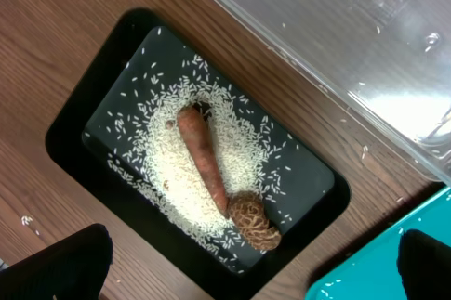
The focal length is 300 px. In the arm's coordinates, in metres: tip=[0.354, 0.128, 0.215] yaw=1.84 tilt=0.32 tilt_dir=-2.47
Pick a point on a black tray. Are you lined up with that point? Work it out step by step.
Black tray: pixel (141, 41)
Going straight down, the gripper lands at: (281, 133)
Offset right in the image ≈ -0.147 m
Offset up in the image ≈ 0.091 m
Image right, in the arm's axes = (cos(yaw), sin(yaw)) = (cos(1.84), sin(1.84)) = (-0.266, 0.964)
Image up, in the arm's axes = (-sin(yaw), cos(yaw)) = (-0.964, -0.266)
Move = offset right × image right + offset up × image up = -0.147 × (-0.266, 0.964) + 0.091 × (-0.964, -0.266) = (-0.049, -0.166) m
Target = tip + move = (0.354, 0.128) + (-0.049, -0.166) = (0.305, -0.038) m
Distance to move = √((-0.049)² + (-0.166)²) = 0.173 m
Lined up (within 0.02 m)? 0.173 ≥ 0.02, so no
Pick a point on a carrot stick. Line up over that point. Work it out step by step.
Carrot stick: pixel (193, 129)
Going straight down, the gripper lands at: (281, 133)
Offset right in the image ≈ -0.086 m
Offset up in the image ≈ 0.004 m
Image right, in the arm's axes = (cos(yaw), sin(yaw)) = (cos(1.84), sin(1.84)) = (-0.266, 0.964)
Image up, in the arm's axes = (-sin(yaw), cos(yaw)) = (-0.964, -0.266)
Move = offset right × image right + offset up × image up = -0.086 × (-0.266, 0.964) + 0.004 × (-0.964, -0.266) = (0.019, -0.084) m
Target = tip + move = (0.354, 0.128) + (0.019, -0.084) = (0.373, 0.044) m
Distance to move = √(0.019² + (-0.084)²) = 0.086 m
Lined up before moving (within 0.02 m)? 0.086 ≥ 0.02, so no
